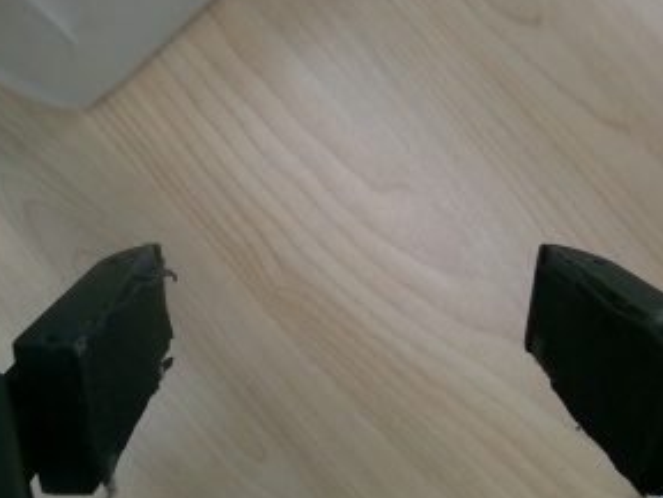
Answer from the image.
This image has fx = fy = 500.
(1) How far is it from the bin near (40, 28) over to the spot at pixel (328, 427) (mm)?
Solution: 188 millimetres
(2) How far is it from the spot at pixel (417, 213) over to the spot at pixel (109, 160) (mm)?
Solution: 136 millimetres
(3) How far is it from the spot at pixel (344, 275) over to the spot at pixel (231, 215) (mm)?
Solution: 56 millimetres
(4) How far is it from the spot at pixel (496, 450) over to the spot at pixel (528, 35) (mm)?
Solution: 192 millimetres
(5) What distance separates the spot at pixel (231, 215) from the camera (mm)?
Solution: 217 millimetres
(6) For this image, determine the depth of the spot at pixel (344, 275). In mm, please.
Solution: 225 millimetres
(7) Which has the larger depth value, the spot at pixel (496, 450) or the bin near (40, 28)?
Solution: the spot at pixel (496, 450)
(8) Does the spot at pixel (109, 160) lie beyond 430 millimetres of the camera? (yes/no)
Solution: no
